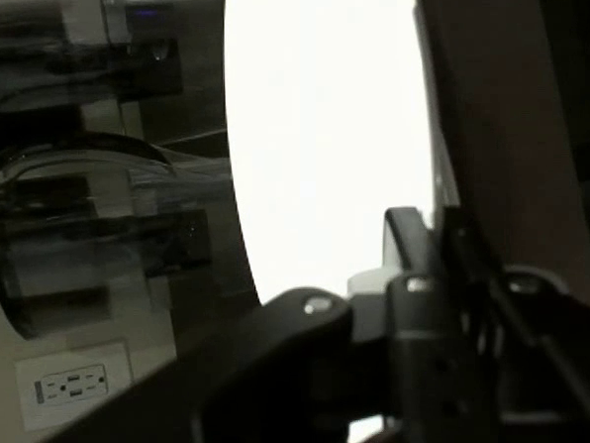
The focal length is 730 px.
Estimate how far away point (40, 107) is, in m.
0.732
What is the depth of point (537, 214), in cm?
25.4
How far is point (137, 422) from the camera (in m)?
0.093
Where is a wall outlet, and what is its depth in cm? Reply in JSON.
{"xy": [68, 379], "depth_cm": 82.6}
